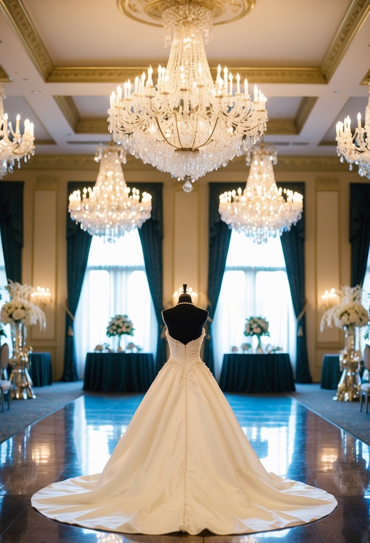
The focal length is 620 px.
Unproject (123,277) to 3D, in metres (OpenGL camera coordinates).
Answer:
(-1.28, -0.12, -12.98)

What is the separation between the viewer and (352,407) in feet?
31.1

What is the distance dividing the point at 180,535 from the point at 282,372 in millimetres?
7856

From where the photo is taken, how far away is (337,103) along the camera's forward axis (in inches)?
387

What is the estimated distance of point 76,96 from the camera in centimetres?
1043

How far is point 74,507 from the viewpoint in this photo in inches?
171

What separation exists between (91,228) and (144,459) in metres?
6.33

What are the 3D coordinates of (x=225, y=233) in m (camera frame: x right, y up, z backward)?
(0.84, 0.79, -12.85)

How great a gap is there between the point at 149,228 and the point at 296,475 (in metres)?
8.11

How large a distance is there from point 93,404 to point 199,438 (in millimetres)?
5648

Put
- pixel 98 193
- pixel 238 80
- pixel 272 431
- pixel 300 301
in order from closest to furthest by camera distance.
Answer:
pixel 238 80
pixel 272 431
pixel 98 193
pixel 300 301

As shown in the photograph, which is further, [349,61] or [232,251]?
[232,251]

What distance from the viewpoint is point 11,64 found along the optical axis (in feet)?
26.9

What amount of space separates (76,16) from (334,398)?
7035mm

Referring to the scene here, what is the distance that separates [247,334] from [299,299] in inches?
64.1

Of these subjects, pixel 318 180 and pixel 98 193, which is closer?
pixel 98 193

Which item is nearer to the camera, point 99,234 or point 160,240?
point 99,234

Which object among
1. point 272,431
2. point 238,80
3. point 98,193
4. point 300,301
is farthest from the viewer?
point 300,301

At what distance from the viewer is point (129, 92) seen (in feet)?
20.9

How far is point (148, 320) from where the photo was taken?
12773 mm

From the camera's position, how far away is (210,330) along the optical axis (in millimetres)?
12633

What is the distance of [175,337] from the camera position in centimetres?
469

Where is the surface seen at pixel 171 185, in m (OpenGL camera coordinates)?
(-0.28, 1.79, -13.06)
